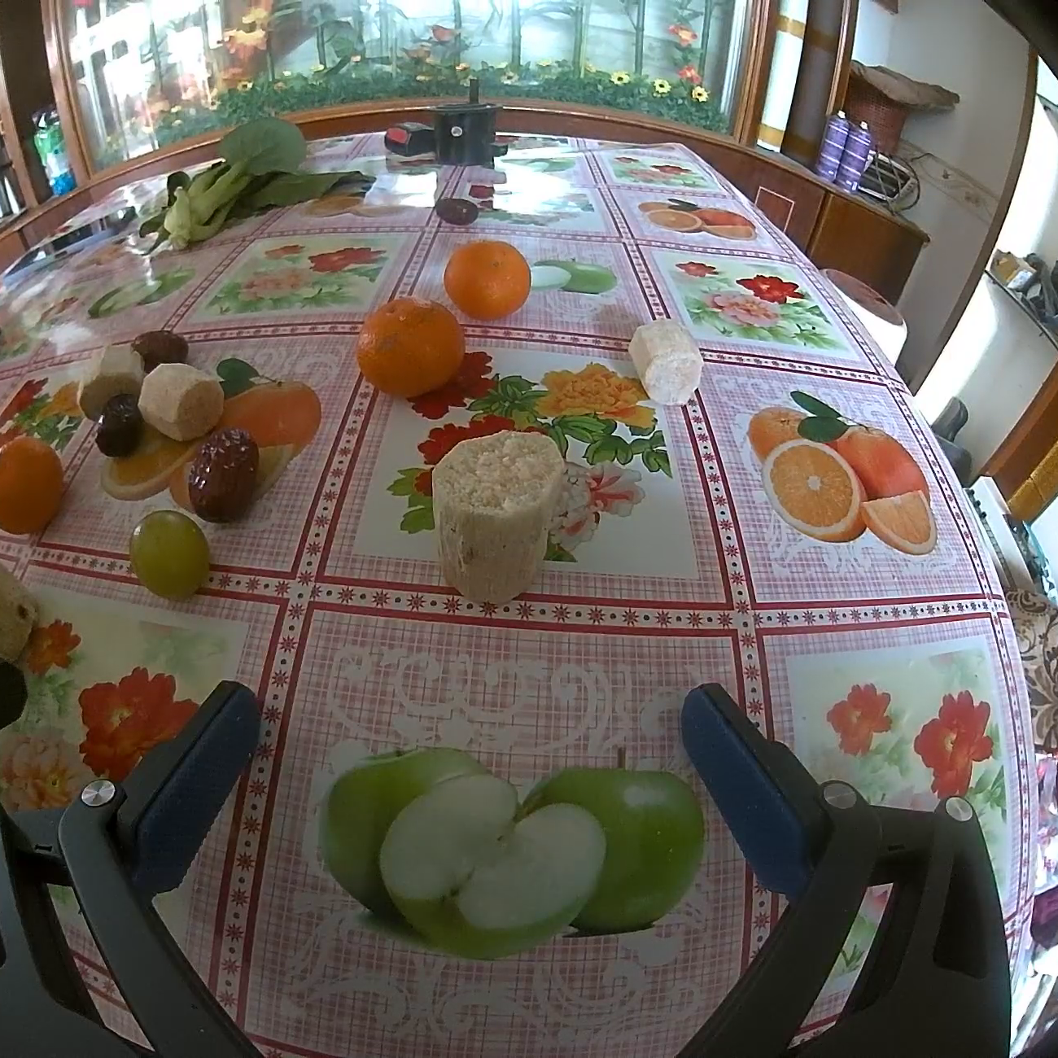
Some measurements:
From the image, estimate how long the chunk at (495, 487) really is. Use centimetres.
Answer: 4.1
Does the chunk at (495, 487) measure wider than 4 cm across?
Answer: no
